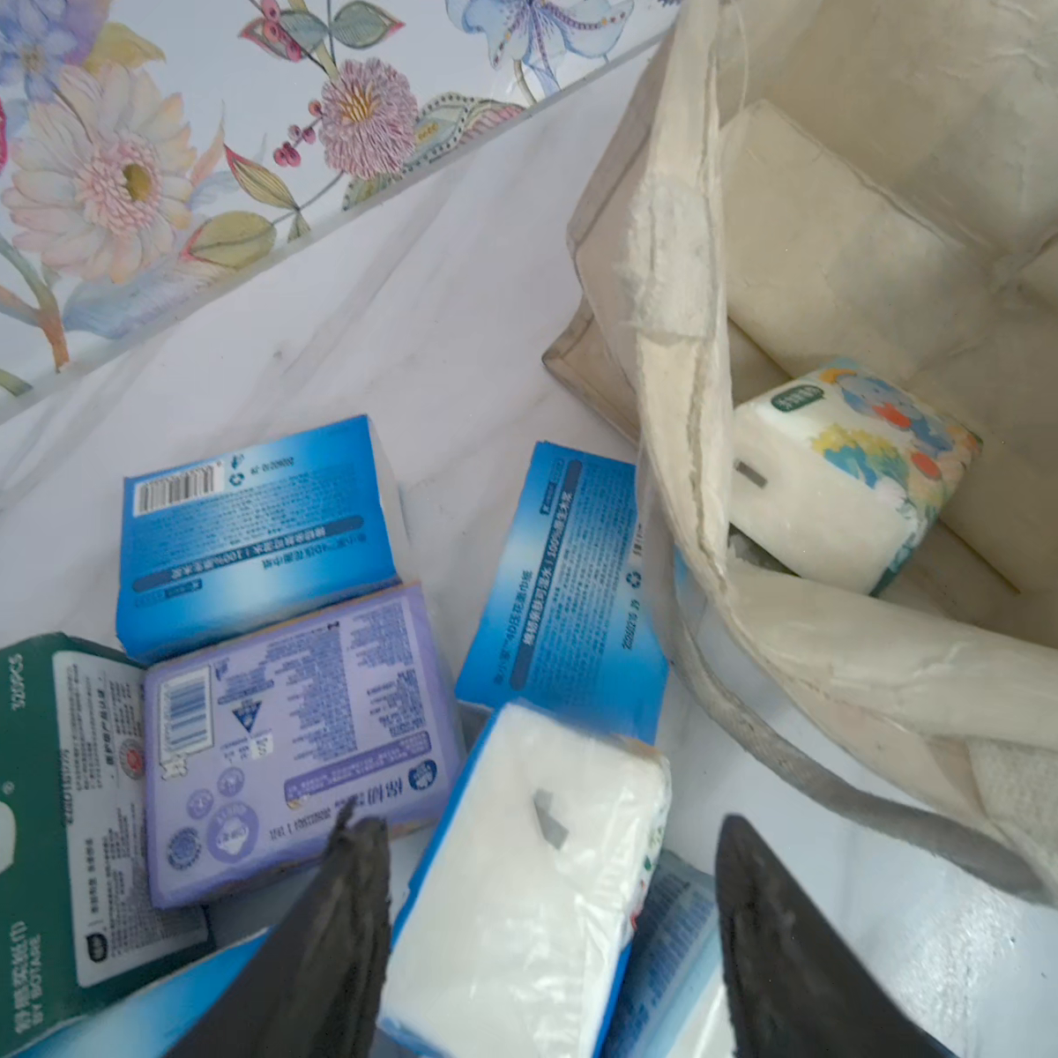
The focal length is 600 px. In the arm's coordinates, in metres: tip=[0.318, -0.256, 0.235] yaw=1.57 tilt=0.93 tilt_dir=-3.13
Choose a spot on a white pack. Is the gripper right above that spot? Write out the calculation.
White pack: pixel (532, 897)
Where the gripper would land: (560, 842)
Gap right in the image ≈ -0.008 m
Gap up in the image ≈ -0.013 m
Image right, in the arm's axes = (cos(yaw), sin(yaw)) = (cos(1.57), sin(1.57)) = (0.001, 1.000)
Image up, in the arm's axes = (-sin(yaw), cos(yaw)) = (-1.000, 0.001)
Move = gap right × image right + gap up × image up = -0.008 × (0.001, 1.000) + (-0.013) × (-1.000, 0.001) = (0.013, -0.008) m
Target = tip + move = (0.318, -0.256) + (0.013, -0.008) = (0.331, -0.264) m
Length of the move = √(0.013² + (-0.008)²) = 0.015 m
Lined up (within 0.02 m)? 0.015 < 0.02, so yes
